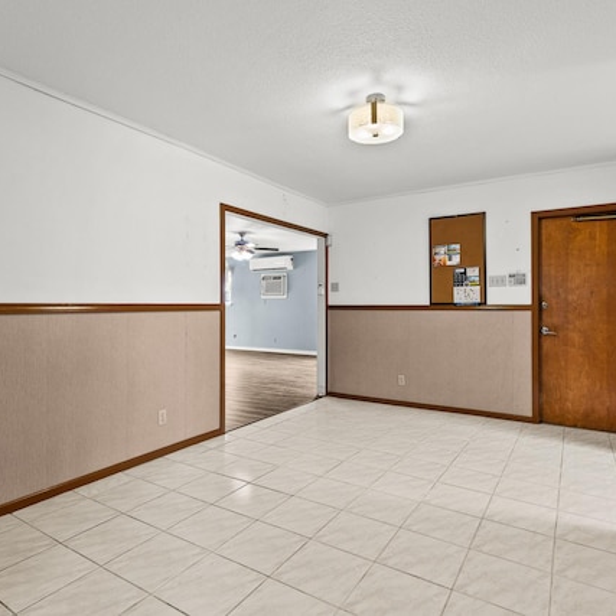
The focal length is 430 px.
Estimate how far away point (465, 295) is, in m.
4.652
